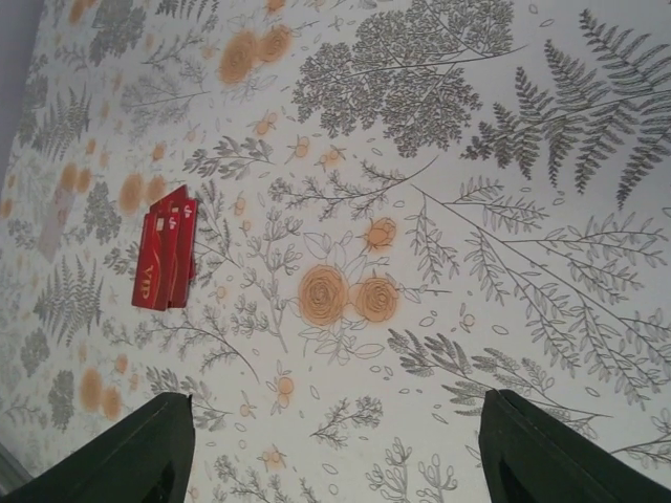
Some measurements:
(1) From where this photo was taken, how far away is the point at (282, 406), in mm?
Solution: 296 mm.
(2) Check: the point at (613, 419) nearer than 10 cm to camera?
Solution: No.
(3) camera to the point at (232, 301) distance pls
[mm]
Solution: 337 mm.
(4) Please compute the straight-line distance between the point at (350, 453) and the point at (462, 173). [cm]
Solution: 17.3 cm.
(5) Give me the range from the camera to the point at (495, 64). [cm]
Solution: 24.6 cm.
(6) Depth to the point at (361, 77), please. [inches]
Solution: 11.7 in.
